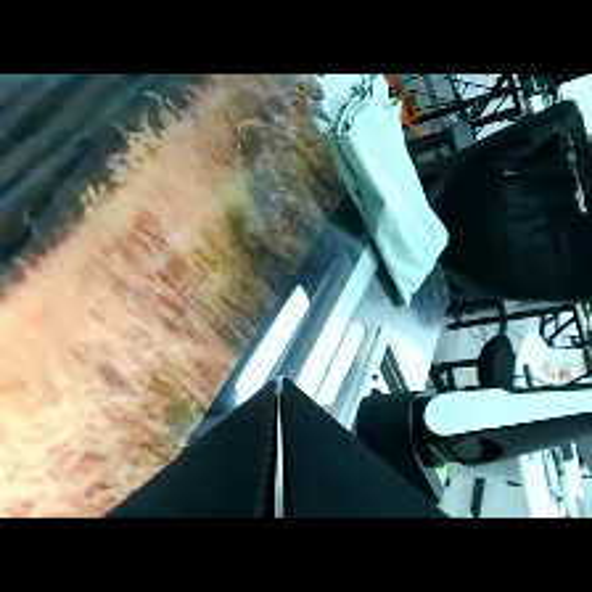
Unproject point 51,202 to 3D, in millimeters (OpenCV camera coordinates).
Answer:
(-164, -76, 465)

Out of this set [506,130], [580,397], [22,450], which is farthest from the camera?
[506,130]

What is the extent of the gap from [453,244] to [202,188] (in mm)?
1243

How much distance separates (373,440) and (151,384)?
0.334 metres

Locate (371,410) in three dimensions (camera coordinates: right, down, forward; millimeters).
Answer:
(116, 128, 773)

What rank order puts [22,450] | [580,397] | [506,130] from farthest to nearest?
1. [506,130]
2. [580,397]
3. [22,450]

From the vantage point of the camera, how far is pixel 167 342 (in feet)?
1.794

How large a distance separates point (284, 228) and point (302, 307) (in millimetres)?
96

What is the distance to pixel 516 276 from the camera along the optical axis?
1.686 meters

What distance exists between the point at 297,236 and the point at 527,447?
0.356 m

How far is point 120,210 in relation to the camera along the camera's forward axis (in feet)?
1.718

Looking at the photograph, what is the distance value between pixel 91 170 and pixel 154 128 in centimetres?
10.0

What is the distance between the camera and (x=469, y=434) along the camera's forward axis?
2.312ft

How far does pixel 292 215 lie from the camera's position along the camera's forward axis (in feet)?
2.522

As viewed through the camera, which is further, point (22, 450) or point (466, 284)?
point (466, 284)

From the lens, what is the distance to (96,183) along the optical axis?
506mm

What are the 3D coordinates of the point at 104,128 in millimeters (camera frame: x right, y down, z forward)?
(-142, -147, 524)

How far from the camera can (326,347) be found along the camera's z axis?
0.780 metres

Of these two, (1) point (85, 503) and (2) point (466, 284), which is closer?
(1) point (85, 503)

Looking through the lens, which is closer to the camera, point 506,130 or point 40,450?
point 40,450

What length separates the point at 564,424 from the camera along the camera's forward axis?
0.677 m

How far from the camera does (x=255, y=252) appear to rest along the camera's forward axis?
68.7 centimetres
